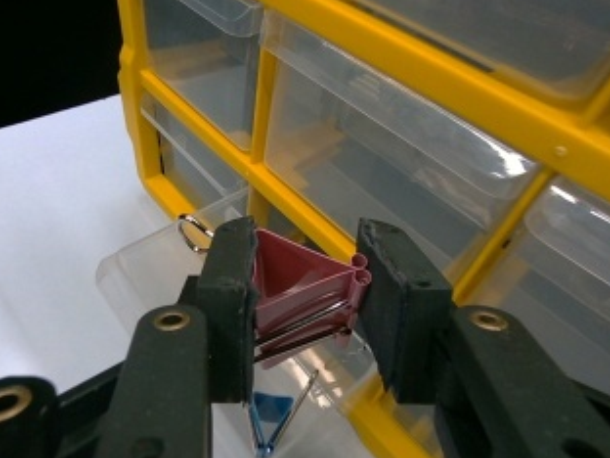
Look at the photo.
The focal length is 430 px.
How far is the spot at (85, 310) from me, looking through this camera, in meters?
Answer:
around 0.283 m
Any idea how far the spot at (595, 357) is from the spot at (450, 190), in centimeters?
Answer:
around 6.9 cm
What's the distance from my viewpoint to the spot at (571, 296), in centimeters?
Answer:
around 13.8 cm
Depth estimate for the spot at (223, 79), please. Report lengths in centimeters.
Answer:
around 22.3 cm
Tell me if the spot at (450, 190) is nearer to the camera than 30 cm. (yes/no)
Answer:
yes
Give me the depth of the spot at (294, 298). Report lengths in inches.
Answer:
around 3.6 in
